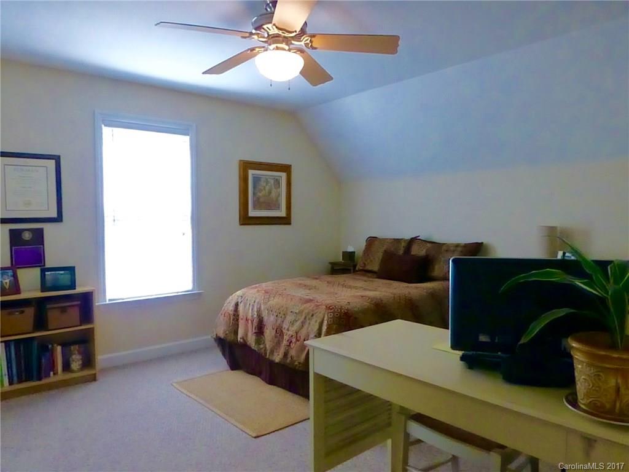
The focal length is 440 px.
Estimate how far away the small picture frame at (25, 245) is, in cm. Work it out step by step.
Edge pixels: (27, 228), (27, 268)
True span ≈ 30.5 cm
Span in pixels = 268 - 228 = 40 px
Depth = focal length × true span / span in pixels = 440 × 30.5 / 40 = 335.5 cm
